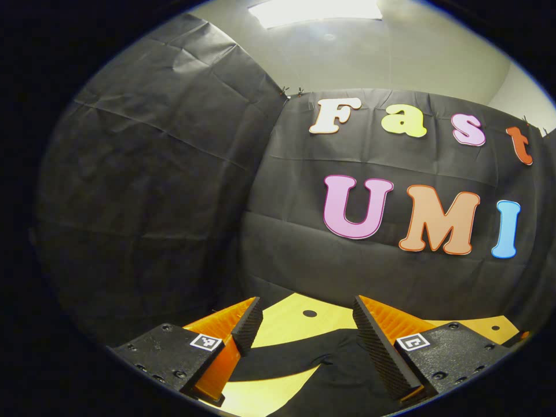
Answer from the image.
Quick one: depth of the booth wall at column 171, row 202?
a: 117.5cm
b: 29.0cm
c: 14.4cm
d: 58.4cm
d
For this image, is the bench at column 287, row 321 less than 100cm away from the camera?
a: Yes
b: No
a
Is the point at column 258, row 158 more in the foreground than the point at column 303, row 236?
a: No
b: Yes
a
Looking at this photo, is the point at column 350, row 204 or the point at column 248, row 138 farther from where the picture was taken?
a: the point at column 248, row 138
b: the point at column 350, row 204
a
